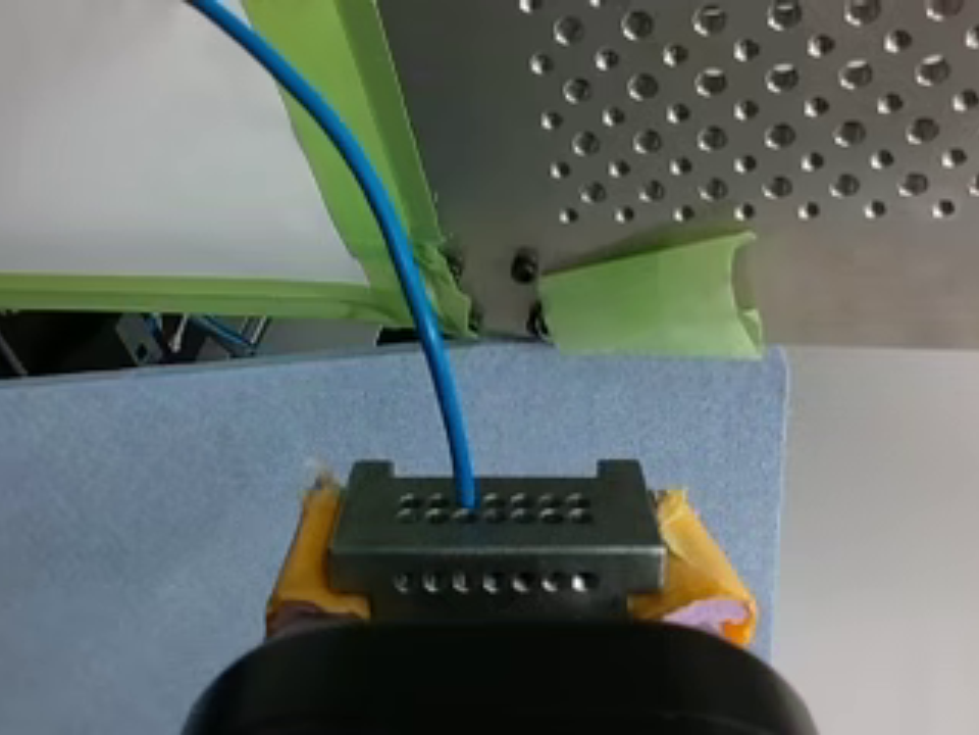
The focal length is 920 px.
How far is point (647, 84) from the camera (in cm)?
28.4
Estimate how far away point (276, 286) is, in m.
0.410
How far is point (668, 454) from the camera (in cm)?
43.2
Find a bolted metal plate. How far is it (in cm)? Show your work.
Position in the image: (543, 555)
Edges: (331, 540), (659, 540)
Size in pixels = 659 − 331 = 328 px
True size ≈ 3.9 cm
Depth = focal length × true size / size in pixels = 920 × 3.9 / 328 = 10.9 cm
